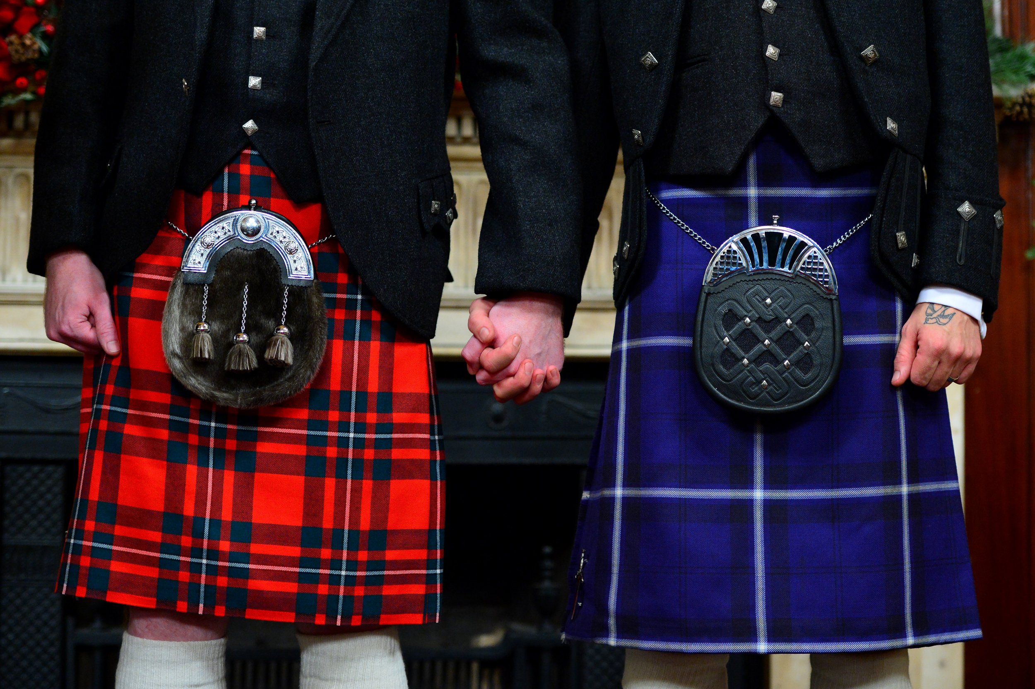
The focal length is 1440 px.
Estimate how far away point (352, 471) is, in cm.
167.7
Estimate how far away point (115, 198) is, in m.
1.689
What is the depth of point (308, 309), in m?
1.656
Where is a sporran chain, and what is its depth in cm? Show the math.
Location: (711, 247)
Endpoints: (651, 200), (860, 229)
Span in pixels = √((860 − 651)² + (229 − 200)²) = 211 px
Real span ≈ 24.5 cm
Distance from the camera = focal length × real span ÷ span in pixels = 1440 × 24.5 ÷ 211 = 167.2 cm
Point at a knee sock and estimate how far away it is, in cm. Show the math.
Location: (171, 664)
Endpoints: (118, 664), (226, 664)
Span in pixels = 226 − 118 = 108 px
Real span ≈ 12.2 cm
Distance from the camera = focal length × real span ÷ span in pixels = 1440 × 12.2 ÷ 108 = 162.7 cm
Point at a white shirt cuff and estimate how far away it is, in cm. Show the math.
Location: (954, 301)
Endpoints: (922, 289), (988, 327)
Span in pixels = √((988 − 922)² + (327 − 289)²) = 76 px
Real span ≈ 8.4 cm
Distance from the camera = focal length × real span ÷ span in pixels = 1440 × 8.4 ÷ 76 = 159.2 cm
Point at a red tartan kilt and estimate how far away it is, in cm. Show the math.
Location: (268, 466)
Endpoints: (148, 250), (351, 623)
Span in pixels = √((351 − 148)² + (623 − 250)²) = 425 px
Real span ≈ 49.1 cm
Distance from the camera = focal length × real span ÷ span in pixels = 1440 × 49.1 ÷ 425 = 166.4 cm
